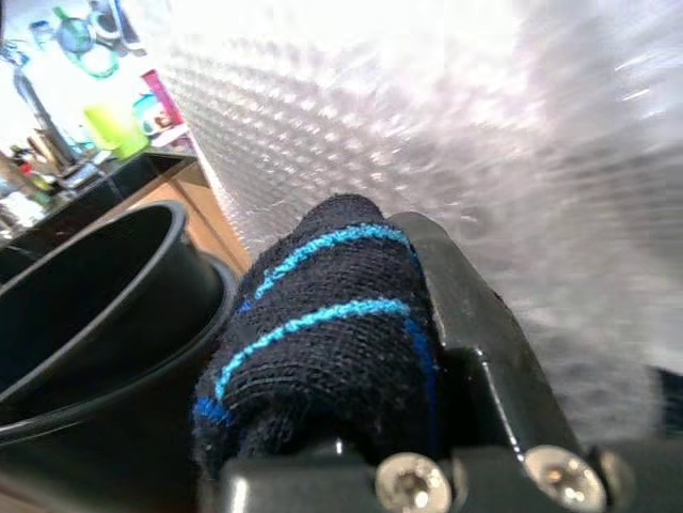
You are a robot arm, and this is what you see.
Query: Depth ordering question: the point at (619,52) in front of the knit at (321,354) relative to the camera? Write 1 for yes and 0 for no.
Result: 0
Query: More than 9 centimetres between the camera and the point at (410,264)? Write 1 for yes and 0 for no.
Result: 0
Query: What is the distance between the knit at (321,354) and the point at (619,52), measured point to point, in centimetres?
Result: Looks like 7.7 centimetres.
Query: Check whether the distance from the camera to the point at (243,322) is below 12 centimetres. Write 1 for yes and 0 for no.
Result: 1
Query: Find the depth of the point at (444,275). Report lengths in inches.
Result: 2.6 inches or so.
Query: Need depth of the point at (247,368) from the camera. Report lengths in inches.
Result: Somewhere near 2.2 inches.
